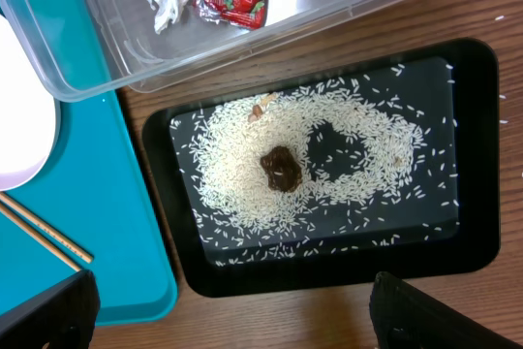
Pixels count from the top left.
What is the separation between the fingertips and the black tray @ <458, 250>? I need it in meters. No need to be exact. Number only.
0.28
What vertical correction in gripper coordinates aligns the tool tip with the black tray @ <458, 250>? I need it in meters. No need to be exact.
0.11 down
